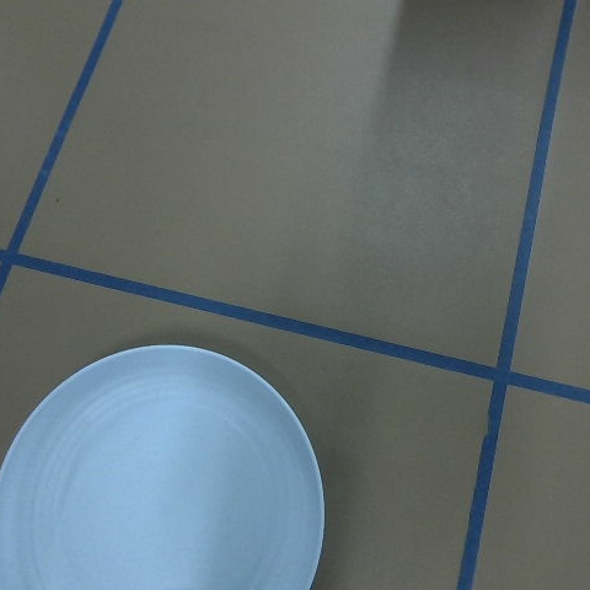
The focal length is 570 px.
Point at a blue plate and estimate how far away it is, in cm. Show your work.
Location: (159, 475)
Edge pixels: (1, 467), (317, 467)
Size in pixels = 317 - 1 = 316 px
Actual size ≈ 22.5 cm
Depth = focal length × actual size / size in pixels = 570 × 22.5 / 316 = 40.6 cm
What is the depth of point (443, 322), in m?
0.441
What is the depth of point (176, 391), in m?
0.425
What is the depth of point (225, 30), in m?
0.515
